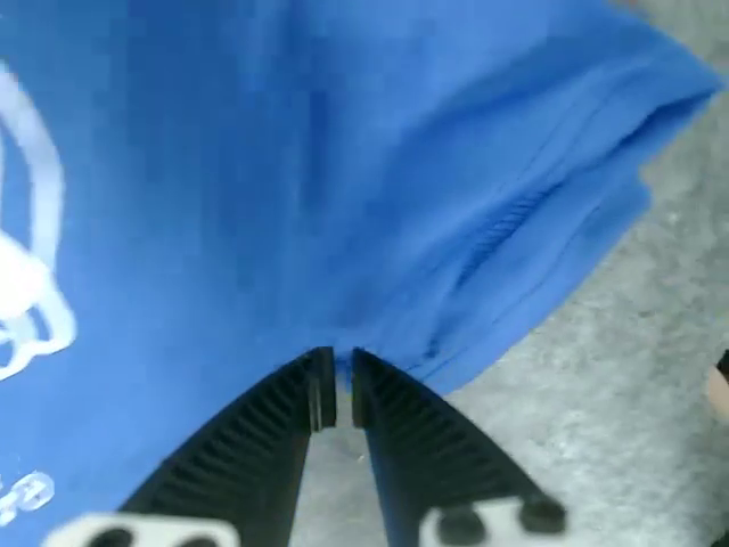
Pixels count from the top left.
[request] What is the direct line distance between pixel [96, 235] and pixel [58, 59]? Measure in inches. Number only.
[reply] 1.9
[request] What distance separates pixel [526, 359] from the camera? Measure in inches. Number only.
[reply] 7.0
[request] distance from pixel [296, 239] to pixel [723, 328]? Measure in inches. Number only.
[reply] 5.8
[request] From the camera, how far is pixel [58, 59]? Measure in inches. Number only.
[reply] 5.3
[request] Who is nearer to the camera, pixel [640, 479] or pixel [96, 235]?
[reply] pixel [96, 235]
